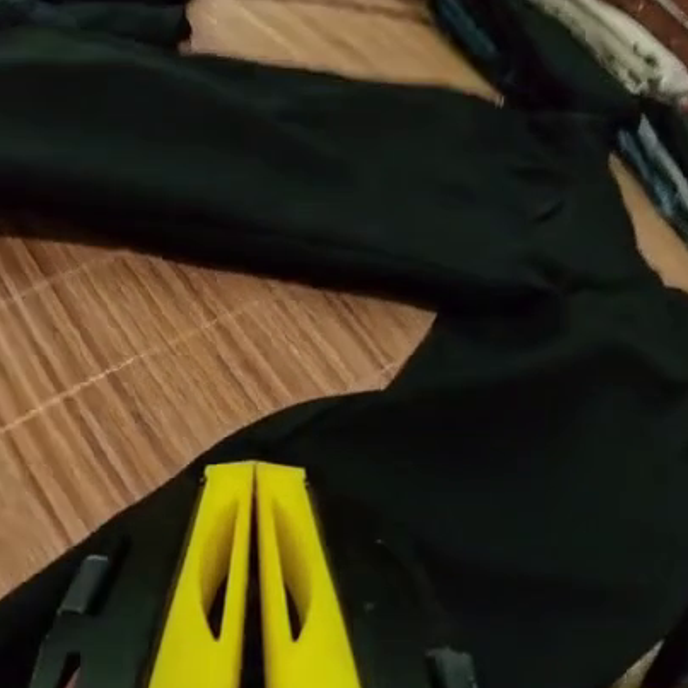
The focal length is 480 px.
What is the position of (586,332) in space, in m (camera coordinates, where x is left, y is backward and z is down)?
(-0.262, -0.503, -0.024)

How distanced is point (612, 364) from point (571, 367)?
9.1 cm

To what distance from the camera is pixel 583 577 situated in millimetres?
337

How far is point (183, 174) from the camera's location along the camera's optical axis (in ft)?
1.129

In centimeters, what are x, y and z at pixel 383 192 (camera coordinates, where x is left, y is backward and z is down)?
(-4.0, -47.0, -14.8)

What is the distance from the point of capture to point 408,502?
0.304 m

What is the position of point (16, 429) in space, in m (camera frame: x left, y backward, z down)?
(0.193, -0.238, 0.041)

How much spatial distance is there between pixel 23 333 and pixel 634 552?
532mm

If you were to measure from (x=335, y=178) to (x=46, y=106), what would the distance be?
25.3 cm

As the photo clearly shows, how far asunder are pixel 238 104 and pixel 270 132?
1.69 inches

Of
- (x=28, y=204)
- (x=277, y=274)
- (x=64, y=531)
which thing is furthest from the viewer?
(x=277, y=274)

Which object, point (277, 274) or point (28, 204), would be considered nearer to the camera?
point (28, 204)

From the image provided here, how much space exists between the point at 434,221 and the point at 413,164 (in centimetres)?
10.4

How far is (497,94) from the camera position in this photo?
947 millimetres

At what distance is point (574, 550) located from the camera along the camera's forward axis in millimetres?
348

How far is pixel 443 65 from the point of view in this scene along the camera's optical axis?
0.915 m

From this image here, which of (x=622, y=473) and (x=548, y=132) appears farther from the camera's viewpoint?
(x=548, y=132)

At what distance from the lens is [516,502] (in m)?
0.347

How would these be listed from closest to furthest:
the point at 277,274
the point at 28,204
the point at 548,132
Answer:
the point at 28,204 < the point at 277,274 < the point at 548,132

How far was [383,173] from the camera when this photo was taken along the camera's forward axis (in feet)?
1.629

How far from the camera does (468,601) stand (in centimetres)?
28.1

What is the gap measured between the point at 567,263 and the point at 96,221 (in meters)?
0.520

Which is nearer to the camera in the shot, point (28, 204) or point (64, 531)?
point (64, 531)
